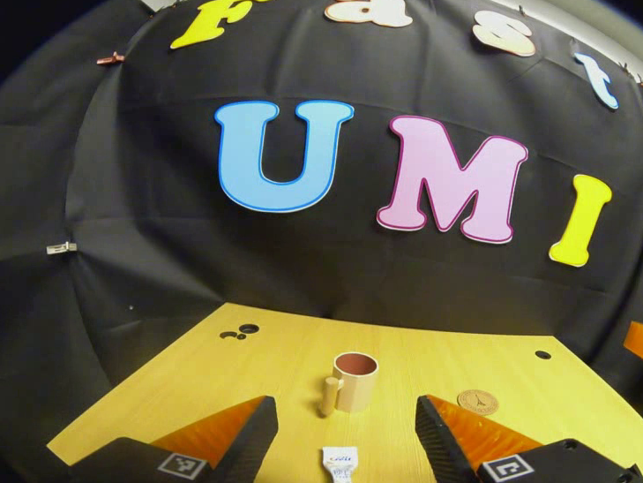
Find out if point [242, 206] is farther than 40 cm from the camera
yes
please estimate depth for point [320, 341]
65.6 cm
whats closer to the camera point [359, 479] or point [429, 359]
point [359, 479]
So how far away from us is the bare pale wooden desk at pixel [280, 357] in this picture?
57.1 cm
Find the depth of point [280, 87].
58.9 cm
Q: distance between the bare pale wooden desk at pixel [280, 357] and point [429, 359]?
35.4 cm
